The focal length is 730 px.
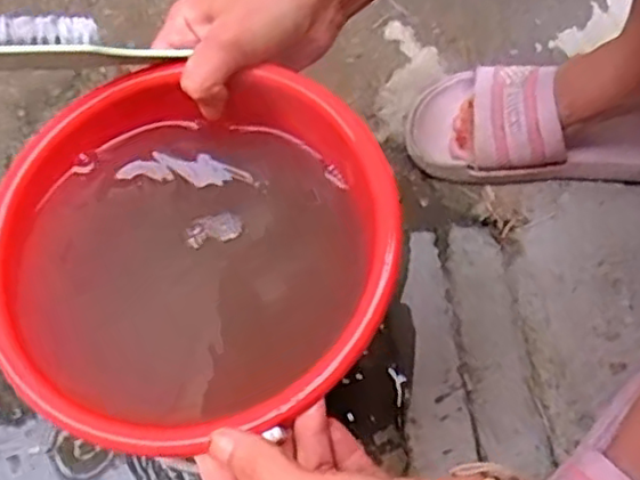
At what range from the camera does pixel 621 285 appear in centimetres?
57.3

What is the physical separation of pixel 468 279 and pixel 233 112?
25.4 centimetres

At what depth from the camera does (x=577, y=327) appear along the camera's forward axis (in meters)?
0.555

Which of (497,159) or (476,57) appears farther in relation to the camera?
(476,57)

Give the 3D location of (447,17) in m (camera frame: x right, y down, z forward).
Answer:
(0.122, -0.212, 0.693)

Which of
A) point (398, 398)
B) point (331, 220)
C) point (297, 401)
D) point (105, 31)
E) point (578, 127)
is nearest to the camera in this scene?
point (297, 401)

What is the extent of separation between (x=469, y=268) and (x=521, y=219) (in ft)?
0.233

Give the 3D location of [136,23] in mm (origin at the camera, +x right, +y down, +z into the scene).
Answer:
(-168, -199, 668)

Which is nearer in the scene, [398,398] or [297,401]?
[297,401]

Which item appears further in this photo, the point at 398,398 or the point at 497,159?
the point at 497,159

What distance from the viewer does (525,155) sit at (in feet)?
1.900

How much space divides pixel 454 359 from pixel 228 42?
29.0cm

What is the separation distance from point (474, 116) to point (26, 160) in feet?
1.182

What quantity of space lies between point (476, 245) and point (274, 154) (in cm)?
24.2

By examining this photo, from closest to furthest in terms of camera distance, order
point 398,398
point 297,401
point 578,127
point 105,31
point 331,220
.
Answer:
1. point 297,401
2. point 331,220
3. point 398,398
4. point 578,127
5. point 105,31

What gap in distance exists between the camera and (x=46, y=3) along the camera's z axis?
67.7 centimetres

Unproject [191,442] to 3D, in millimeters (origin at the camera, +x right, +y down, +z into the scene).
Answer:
(-58, 91, 328)

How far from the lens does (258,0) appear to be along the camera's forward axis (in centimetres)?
37.7

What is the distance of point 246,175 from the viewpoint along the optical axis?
0.400 meters

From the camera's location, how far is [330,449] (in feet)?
1.092

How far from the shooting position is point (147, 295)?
393mm

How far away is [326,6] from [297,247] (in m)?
0.131

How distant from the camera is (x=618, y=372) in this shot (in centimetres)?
54.0
